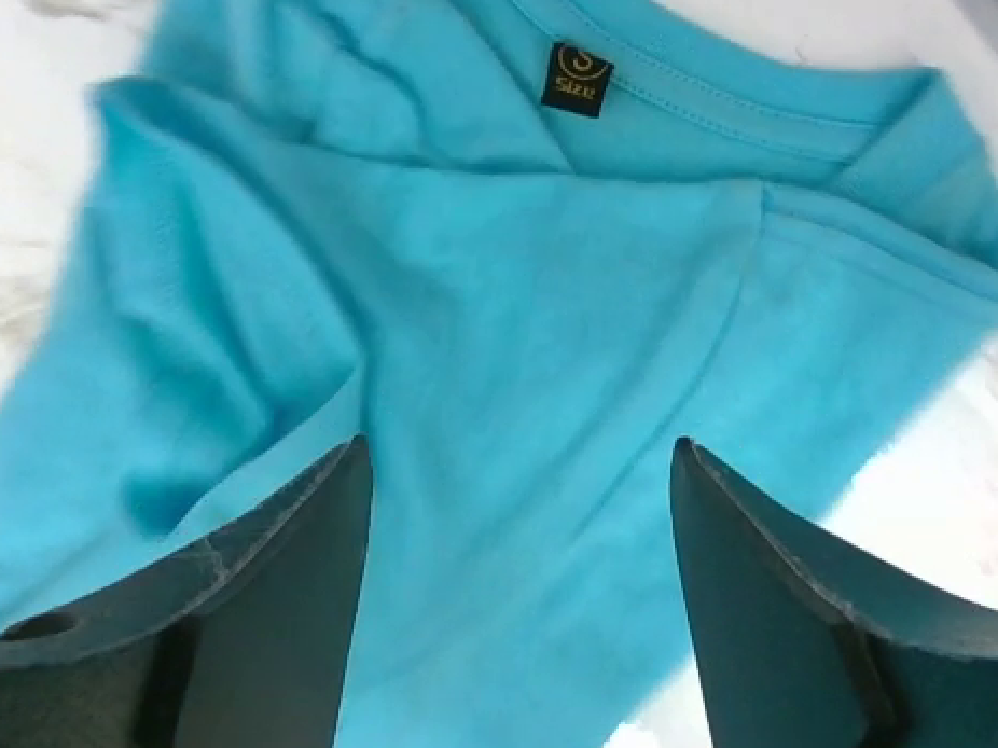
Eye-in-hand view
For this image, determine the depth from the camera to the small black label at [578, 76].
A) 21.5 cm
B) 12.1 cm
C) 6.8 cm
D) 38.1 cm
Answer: A)
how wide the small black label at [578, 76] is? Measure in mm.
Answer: 16 mm
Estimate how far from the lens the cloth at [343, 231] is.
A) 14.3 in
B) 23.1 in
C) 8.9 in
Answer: C)
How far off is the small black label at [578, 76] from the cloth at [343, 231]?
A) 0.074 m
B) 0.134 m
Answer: A)
